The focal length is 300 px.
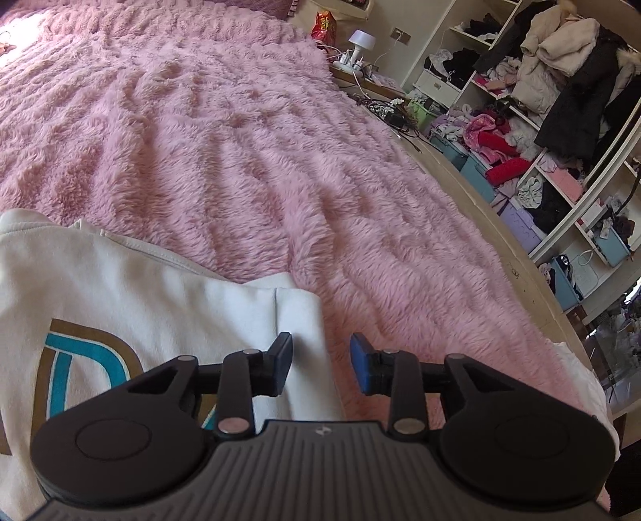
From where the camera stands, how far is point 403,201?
1.332ft

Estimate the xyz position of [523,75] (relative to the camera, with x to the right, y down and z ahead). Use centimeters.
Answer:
(122.5, -116.5, 121.7)

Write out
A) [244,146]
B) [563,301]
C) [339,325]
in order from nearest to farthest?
[339,325] < [244,146] < [563,301]

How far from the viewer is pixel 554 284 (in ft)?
4.841

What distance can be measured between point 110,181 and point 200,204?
0.090m

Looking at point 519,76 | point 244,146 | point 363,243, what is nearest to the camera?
point 363,243

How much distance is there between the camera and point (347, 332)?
22.1cm

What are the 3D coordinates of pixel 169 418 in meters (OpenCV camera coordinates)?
(-0.036, 0.036, 0.058)

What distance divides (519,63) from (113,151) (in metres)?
2.185

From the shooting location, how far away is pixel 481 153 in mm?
1603

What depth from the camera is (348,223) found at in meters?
0.307

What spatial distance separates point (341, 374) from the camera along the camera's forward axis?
0.195 metres

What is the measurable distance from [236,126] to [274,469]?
0.430 metres

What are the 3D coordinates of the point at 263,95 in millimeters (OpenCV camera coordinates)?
(-115, -342, 515)

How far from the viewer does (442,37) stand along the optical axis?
5.619ft

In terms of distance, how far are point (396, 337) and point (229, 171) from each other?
233 mm

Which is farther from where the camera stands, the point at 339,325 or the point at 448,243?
the point at 448,243

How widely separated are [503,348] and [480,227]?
483 millimetres

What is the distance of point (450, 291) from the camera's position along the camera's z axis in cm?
29.1

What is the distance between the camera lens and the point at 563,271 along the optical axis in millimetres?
1427

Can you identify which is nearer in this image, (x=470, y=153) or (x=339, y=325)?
(x=339, y=325)

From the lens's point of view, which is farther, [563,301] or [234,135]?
[563,301]

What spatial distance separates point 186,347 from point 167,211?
130mm
